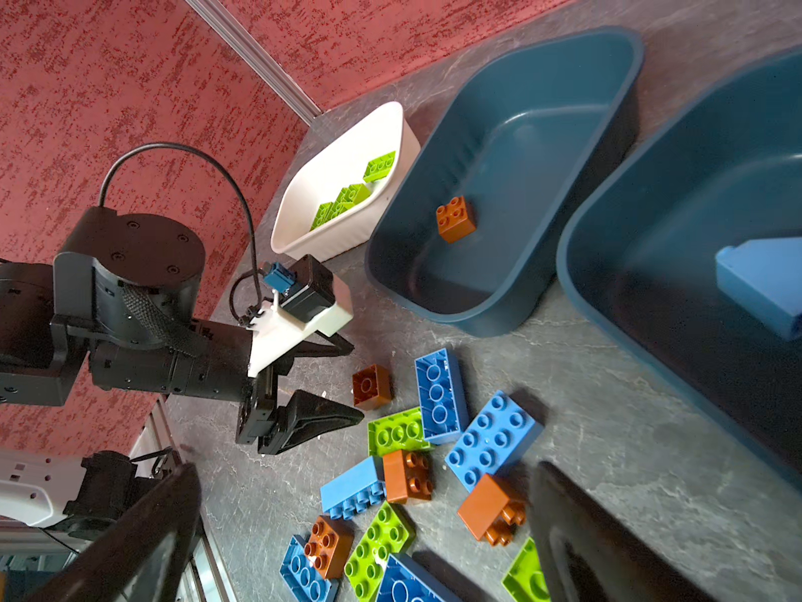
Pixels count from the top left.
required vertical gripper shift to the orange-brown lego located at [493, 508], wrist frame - Down: 11 centimetres.
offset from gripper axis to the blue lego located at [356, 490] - Right: 0 centimetres, then down: 17 centimetres.
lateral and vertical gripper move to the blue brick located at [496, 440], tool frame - Right: 10 centimetres, then down: 10 centimetres.
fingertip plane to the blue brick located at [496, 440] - 10 centimetres.
